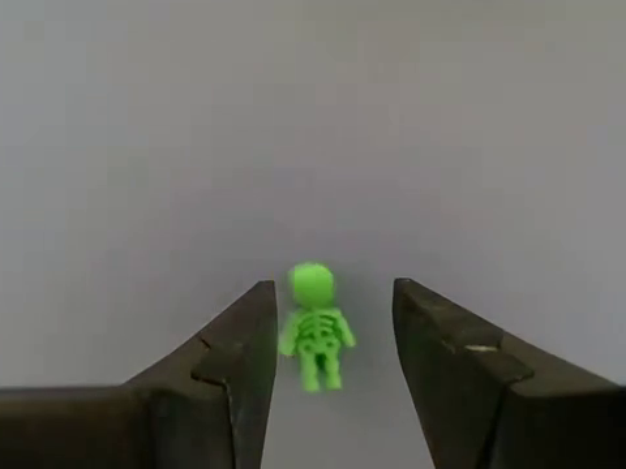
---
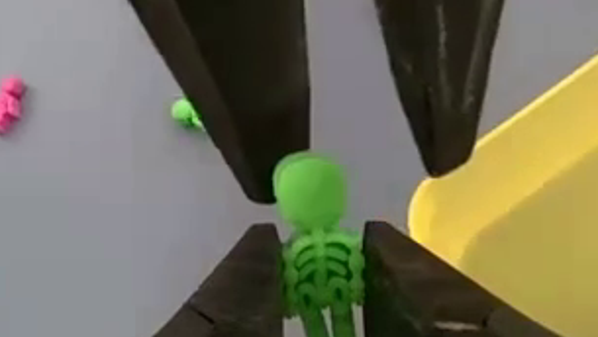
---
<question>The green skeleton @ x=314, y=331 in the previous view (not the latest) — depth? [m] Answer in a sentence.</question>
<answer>Along the camera's viewing axis, the green skeleton @ x=314, y=331 in the previous view (not the latest) is 0.117 metres out.</answer>
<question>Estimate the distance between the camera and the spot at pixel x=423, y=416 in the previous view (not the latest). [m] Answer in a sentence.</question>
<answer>From where the picture was taken, the spot at pixel x=423, y=416 in the previous view (not the latest) is about 0.089 metres away.</answer>
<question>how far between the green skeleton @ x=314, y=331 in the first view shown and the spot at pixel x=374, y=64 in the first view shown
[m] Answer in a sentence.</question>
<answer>The Euclidean distance from the green skeleton @ x=314, y=331 in the first view shown to the spot at pixel x=374, y=64 in the first view shown measures 0.080 metres.</answer>
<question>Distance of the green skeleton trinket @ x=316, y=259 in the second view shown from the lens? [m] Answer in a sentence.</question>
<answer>The distance between the lens and the green skeleton trinket @ x=316, y=259 in the second view shown is 0.100 metres.</answer>
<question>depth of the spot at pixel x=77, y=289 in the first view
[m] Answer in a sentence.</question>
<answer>The z-distance from the camera to the spot at pixel x=77, y=289 in the first view is 0.122 metres.</answer>
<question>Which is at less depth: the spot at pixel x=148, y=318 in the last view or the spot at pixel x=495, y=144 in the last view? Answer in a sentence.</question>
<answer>Between the spot at pixel x=148, y=318 in the last view and the spot at pixel x=495, y=144 in the last view, the one more in the foreground is the spot at pixel x=495, y=144 in the last view.</answer>
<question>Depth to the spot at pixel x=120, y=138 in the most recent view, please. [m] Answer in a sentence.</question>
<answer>The spot at pixel x=120, y=138 in the most recent view lies at roughly 0.340 metres from the camera.</answer>
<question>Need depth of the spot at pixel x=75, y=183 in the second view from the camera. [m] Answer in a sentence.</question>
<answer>The distance from the camera to the spot at pixel x=75, y=183 in the second view is 0.337 metres.</answer>
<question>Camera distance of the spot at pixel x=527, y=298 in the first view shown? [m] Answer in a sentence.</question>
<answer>The camera's distance to the spot at pixel x=527, y=298 in the first view shown comes out to 0.131 metres.</answer>
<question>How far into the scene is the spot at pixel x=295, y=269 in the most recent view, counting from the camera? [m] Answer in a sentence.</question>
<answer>The range from the camera to the spot at pixel x=295, y=269 in the most recent view is 0.100 metres.</answer>
